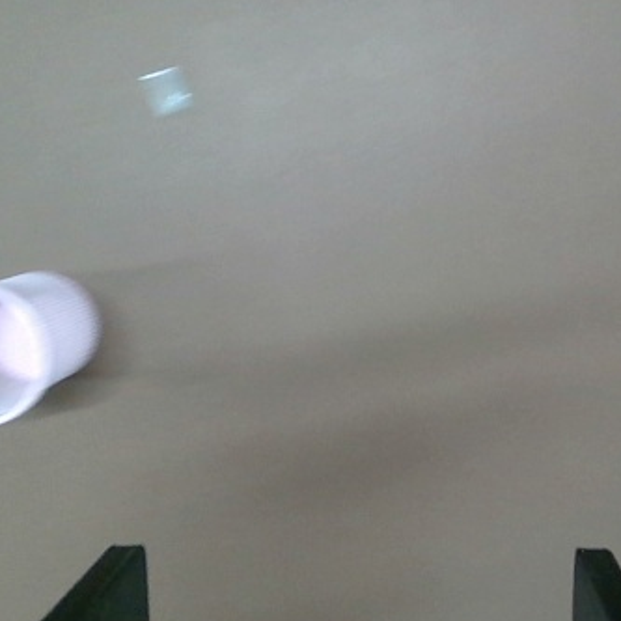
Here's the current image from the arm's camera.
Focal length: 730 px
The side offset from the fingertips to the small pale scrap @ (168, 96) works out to 161 mm to the left.
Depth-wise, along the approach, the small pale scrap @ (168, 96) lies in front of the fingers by 365 mm.
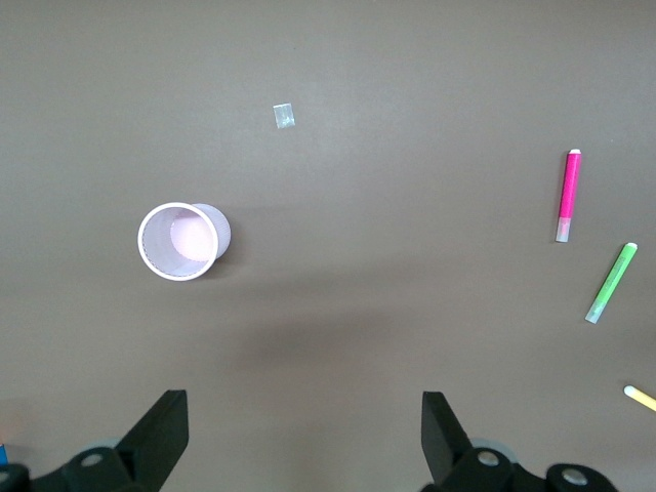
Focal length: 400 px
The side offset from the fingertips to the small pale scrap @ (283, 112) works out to 54 mm to the left.
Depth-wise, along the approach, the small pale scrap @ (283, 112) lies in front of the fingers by 386 mm.
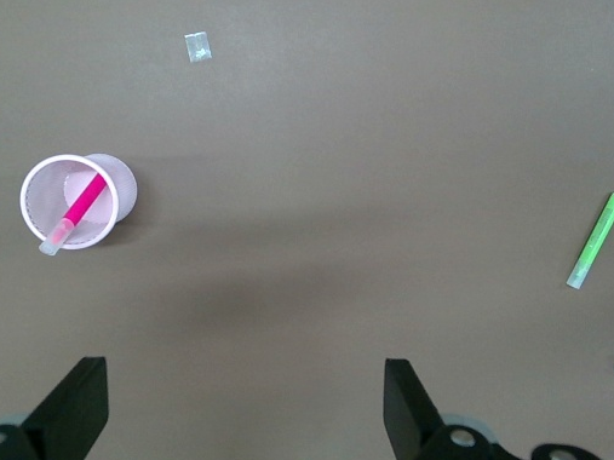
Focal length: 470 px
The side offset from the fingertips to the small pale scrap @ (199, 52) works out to 78 mm to the left.
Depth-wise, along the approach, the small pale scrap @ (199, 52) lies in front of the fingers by 375 mm.
